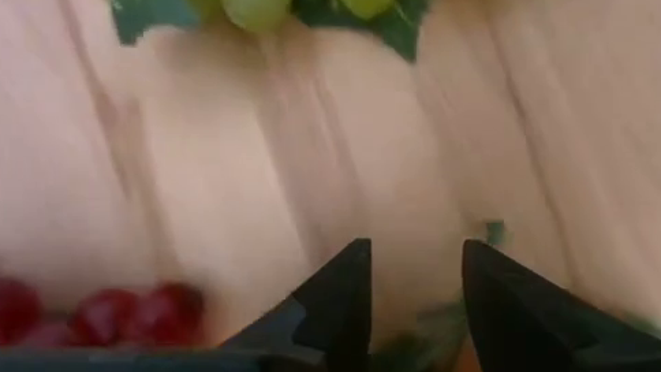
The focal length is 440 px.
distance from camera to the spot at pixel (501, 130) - 0.121 m
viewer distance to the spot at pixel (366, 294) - 0.088 m
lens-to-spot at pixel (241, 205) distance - 0.135 m
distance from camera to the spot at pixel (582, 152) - 0.117 m
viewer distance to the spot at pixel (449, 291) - 0.124 m
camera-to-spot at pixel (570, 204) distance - 0.118 m
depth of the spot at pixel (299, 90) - 0.132 m
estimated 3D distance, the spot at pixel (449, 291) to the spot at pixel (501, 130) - 0.048 m
